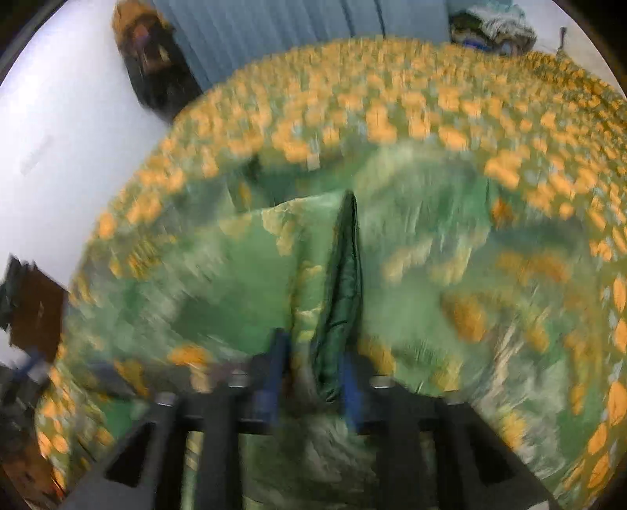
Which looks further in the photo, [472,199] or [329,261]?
[472,199]

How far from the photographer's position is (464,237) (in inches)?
5.80

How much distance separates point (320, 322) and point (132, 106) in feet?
7.490

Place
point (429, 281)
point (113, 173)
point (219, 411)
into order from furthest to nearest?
point (113, 173) → point (429, 281) → point (219, 411)

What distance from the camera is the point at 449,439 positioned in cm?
4.9

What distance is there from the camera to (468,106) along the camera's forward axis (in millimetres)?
300

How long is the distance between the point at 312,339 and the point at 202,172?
14.19 inches

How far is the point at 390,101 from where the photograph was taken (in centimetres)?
33.9

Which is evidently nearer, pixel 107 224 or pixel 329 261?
pixel 329 261

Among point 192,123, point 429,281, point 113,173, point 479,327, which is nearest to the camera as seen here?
point 479,327

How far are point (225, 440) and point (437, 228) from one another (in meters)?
0.180

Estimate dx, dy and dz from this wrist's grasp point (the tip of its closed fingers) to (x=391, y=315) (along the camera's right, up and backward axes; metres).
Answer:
(0.052, 0.008, -0.013)

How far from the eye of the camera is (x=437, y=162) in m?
0.186

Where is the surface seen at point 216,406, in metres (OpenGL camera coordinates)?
(-0.029, -0.043, -0.064)

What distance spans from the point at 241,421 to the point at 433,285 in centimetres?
13.5

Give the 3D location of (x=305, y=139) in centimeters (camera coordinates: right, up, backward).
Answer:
(-0.3, 19.4, -31.8)

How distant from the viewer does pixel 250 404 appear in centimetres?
6.9

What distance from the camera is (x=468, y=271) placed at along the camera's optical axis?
0.440 ft

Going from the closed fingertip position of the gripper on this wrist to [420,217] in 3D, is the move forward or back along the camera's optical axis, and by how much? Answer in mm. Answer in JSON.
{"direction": "forward", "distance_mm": 39}

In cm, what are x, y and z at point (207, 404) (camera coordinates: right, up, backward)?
(-3.3, -4.4, -6.4)

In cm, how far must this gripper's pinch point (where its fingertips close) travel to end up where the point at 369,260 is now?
7.1

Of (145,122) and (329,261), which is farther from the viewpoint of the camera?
(145,122)

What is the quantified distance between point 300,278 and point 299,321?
0.023 metres

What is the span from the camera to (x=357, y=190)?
201 millimetres

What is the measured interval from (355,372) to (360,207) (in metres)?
0.142

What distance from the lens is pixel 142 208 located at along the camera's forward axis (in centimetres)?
35.9

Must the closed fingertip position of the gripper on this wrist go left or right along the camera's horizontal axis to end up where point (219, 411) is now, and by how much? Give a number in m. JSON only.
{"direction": "left", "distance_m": 0.028}
